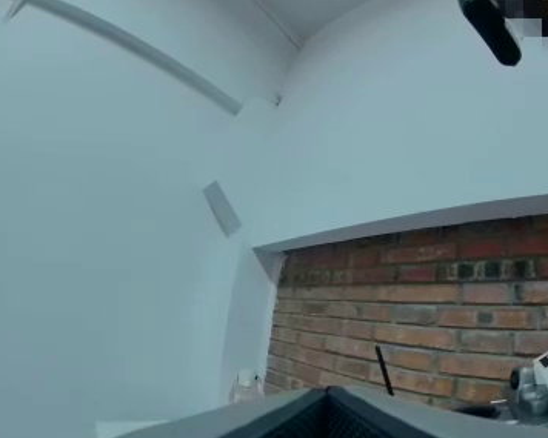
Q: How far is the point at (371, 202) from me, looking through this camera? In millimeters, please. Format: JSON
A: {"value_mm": 589}
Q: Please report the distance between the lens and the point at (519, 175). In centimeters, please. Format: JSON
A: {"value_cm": 31.9}
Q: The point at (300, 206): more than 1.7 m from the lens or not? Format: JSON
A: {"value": false}
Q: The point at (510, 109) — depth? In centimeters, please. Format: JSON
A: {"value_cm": 38.1}
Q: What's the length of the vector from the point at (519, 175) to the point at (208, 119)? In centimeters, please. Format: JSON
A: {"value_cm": 122.4}
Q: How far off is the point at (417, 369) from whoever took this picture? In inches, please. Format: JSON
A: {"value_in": 16.7}
